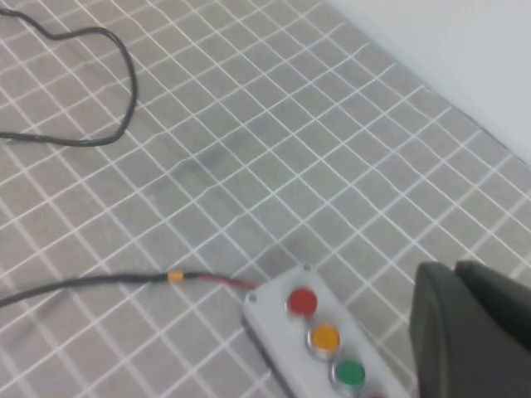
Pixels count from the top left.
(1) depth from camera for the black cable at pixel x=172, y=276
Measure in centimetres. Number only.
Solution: 50.3
